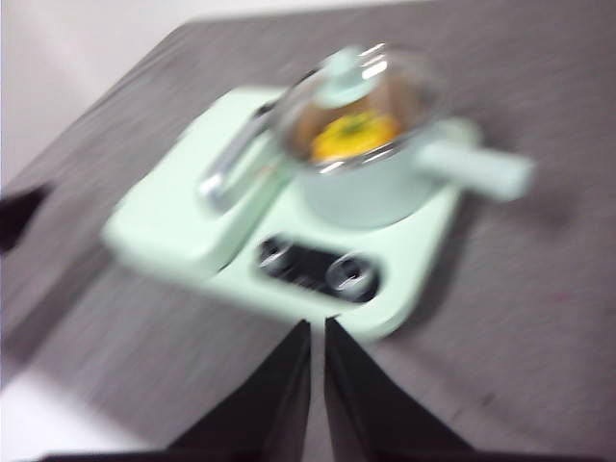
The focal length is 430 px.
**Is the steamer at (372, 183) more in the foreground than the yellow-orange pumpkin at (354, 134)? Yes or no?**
yes

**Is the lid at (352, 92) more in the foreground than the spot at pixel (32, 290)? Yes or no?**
yes

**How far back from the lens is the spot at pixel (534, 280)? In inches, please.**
around 15.4in

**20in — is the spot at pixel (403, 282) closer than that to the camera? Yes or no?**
yes

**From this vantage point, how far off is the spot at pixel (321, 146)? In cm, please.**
around 43.6cm

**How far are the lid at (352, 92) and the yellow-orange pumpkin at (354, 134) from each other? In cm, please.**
around 5.5cm

